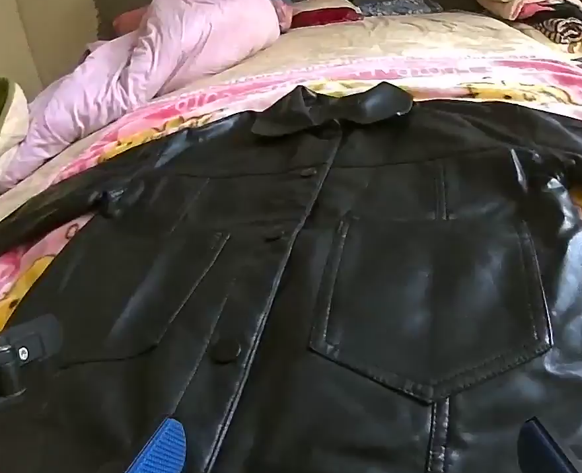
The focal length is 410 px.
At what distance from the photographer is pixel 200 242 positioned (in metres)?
0.334

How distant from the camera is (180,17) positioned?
999mm

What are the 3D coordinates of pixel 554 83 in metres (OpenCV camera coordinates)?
(0.458, -0.304, 0.593)

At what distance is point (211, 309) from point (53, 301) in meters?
0.163

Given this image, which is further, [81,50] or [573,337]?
[81,50]

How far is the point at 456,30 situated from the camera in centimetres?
116.5

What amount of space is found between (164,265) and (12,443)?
0.179 m

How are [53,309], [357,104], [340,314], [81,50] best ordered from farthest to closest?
1. [81,50]
2. [357,104]
3. [53,309]
4. [340,314]

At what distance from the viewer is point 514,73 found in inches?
25.47

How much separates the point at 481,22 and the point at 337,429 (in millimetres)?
1556

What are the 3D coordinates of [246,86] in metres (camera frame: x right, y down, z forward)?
(-0.096, -0.306, 0.791)

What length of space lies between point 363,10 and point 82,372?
194.6 centimetres

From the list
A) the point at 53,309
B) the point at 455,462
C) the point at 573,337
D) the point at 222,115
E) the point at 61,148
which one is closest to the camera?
the point at 455,462

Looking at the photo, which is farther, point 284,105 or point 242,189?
point 284,105

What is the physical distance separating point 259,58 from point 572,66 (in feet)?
2.878

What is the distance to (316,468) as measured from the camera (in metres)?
0.158

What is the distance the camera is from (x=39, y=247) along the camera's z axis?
1.458ft

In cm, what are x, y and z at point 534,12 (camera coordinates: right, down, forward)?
(93.1, -98.5, 127.9)

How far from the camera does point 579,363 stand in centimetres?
16.2

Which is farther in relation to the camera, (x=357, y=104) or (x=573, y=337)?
(x=357, y=104)

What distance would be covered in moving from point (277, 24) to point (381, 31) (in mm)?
359

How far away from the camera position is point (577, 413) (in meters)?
0.144

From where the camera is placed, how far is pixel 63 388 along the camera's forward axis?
0.735ft
